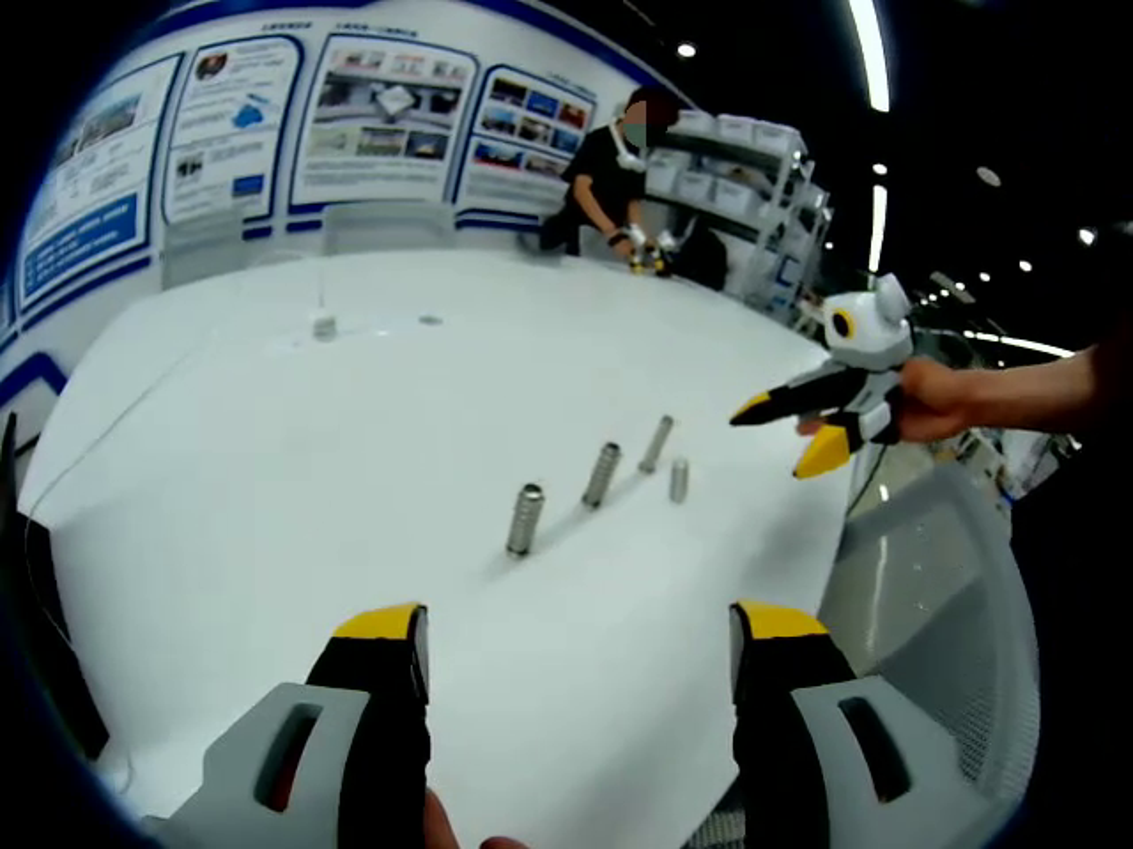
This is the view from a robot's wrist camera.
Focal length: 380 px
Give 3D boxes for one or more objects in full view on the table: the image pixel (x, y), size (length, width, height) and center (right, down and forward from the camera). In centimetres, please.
small metal object: [530, 501]; [1.6, 0.8, 5.8]; [-2.6, 6.2, 22.2] cm

